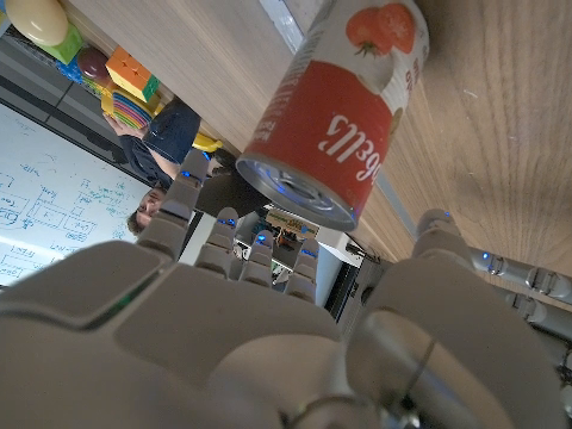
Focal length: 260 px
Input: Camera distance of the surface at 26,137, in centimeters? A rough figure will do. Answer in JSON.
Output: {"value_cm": 137}
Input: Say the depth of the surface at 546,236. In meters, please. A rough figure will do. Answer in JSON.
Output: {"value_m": 0.23}
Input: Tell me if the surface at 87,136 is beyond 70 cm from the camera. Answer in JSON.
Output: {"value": true}
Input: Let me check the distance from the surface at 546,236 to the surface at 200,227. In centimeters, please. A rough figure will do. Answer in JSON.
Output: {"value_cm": 209}
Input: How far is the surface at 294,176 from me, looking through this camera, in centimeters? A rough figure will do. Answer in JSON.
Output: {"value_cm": 11}
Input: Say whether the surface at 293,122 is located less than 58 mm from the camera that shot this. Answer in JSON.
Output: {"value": false}
